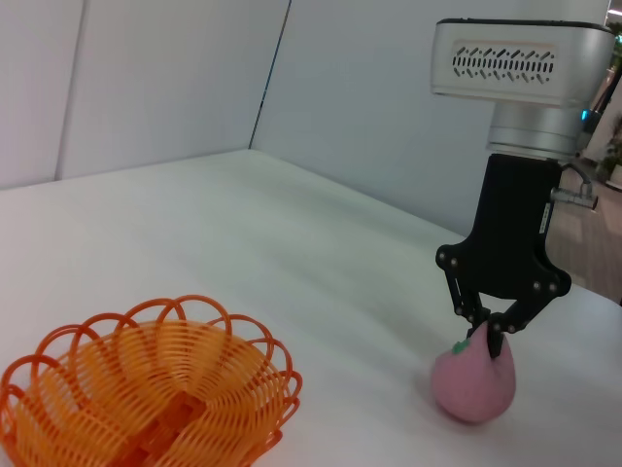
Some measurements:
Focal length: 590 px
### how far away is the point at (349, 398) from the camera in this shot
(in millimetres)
about 433 millimeters

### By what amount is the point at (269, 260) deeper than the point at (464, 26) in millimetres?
about 242 millimeters

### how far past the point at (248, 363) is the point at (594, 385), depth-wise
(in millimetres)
about 206 millimeters

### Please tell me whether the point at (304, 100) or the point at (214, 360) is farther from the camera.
the point at (304, 100)

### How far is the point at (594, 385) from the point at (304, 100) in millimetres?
about 603 millimeters

